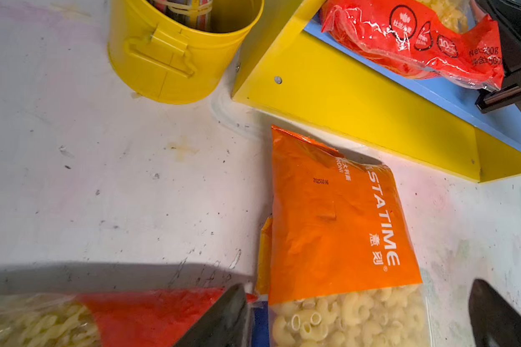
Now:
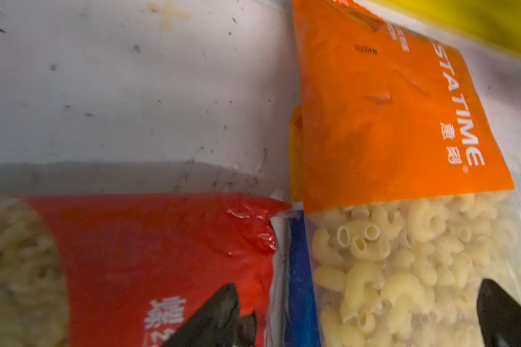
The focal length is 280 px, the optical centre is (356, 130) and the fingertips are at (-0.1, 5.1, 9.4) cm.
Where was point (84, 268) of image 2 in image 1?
out of view
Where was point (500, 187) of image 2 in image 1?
[411, 281]
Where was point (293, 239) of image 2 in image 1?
[257, 325]
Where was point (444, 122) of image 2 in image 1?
[372, 233]
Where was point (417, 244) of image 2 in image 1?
[347, 327]
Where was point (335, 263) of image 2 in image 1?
[288, 344]
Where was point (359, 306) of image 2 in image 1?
out of view
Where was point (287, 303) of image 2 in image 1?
out of view
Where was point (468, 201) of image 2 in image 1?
[387, 293]
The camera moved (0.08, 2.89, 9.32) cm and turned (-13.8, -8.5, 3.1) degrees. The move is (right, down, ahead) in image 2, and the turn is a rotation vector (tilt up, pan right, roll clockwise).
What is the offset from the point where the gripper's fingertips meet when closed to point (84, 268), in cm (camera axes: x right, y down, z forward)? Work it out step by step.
Match in image 1: out of view, so can't triangulate
Depth ≈ 11.1 cm
Right of the camera ≈ -10.8 cm
Down from the camera ≈ 5.0 cm
From the fingertips = (right, down, depth) − fingertips = (-10.8, 5.0, 11.1) − (-0.1, 5.1, 9.4) = (-10.7, -0.1, 1.7) cm
Is that point where the fingertips would close? no
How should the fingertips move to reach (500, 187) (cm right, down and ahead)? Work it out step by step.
Match in image 1: (411, 281)
Lens distortion: small
Corrected for the turn = (411, 281) rotated by (13.8, 8.5, -3.1) degrees = (455, 203)
Disparity in x = 455 − 500 = -45 px
Pixels from centre = 455 − 356 = 99 px
Depth = (focal length × move right − pixels from centre × move ahead) ÷ disparity = (280 × 0.08 − 99 × 9.32) ÷ (-45) = (22.4 − 922.68) ÷ (-45) = -900.28 ÷ (-45) = 20.0 cm
Right of the camera ≈ 10.3 cm
Down from the camera ≈ 3.7 cm
From the fingertips = (right, down, depth) − fingertips = (10.3, 3.7, 20.0) − (-0.1, 5.1, 9.4) = (10.4, -1.4, 10.6) cm
Is that point where the fingertips would close? no
